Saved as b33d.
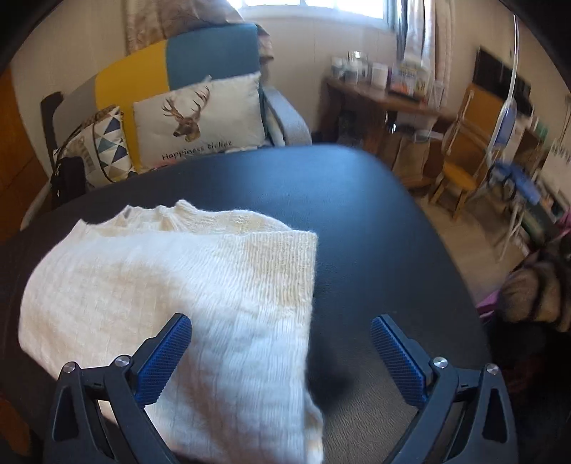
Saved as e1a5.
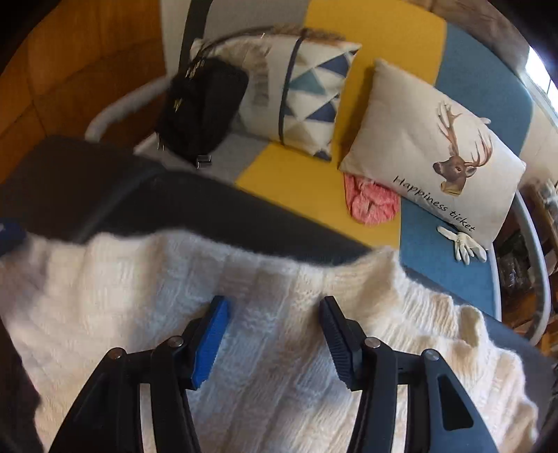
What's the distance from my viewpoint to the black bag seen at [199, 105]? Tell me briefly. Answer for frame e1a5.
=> Roughly 0.397 metres from the viewpoint.
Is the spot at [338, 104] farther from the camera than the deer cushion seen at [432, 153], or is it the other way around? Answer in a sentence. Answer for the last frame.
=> The spot at [338, 104], it's more distant.
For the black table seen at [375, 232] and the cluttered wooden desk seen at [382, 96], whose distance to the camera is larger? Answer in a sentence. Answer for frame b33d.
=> It's the cluttered wooden desk.
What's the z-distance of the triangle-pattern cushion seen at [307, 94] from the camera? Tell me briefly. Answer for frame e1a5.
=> Somewhere near 0.398 metres.
